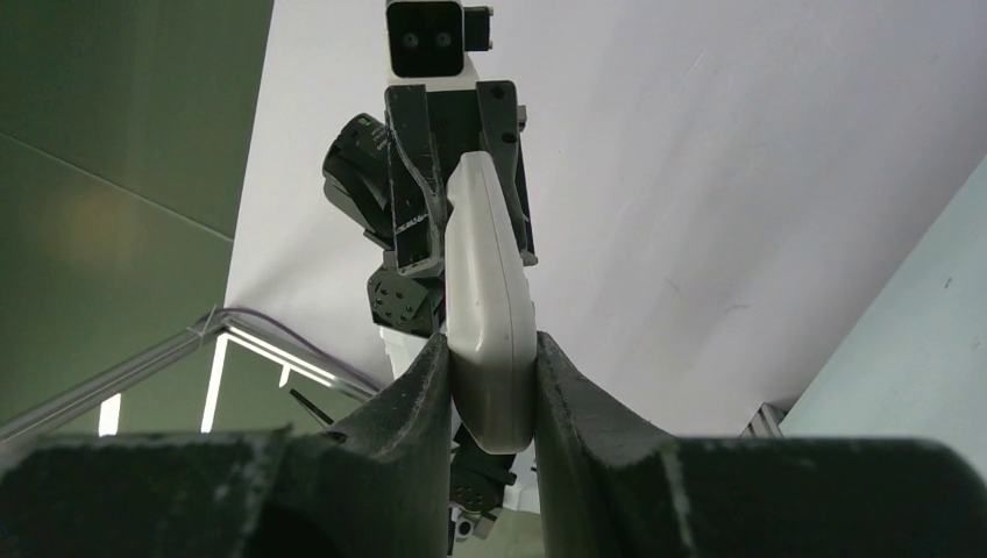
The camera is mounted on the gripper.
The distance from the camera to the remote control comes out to 132 millimetres.
